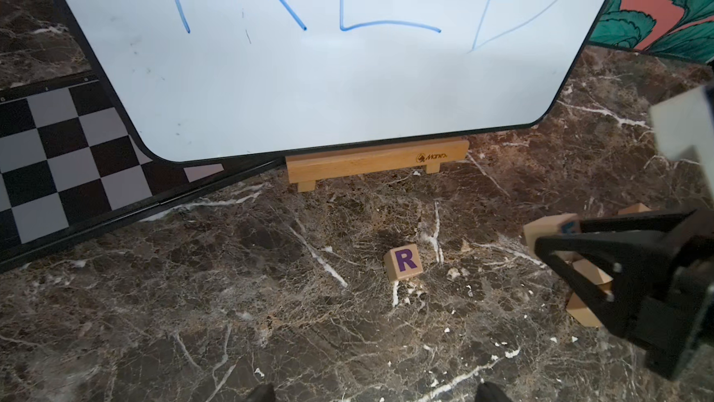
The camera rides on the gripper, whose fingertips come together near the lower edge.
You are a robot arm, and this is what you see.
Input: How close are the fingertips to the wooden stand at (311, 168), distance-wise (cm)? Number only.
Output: 20.1
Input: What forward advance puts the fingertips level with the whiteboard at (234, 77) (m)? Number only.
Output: 0.172
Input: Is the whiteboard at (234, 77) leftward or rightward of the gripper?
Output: left
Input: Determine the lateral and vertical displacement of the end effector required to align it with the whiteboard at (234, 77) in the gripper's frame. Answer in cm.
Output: 10.2 to the left, 9.5 up
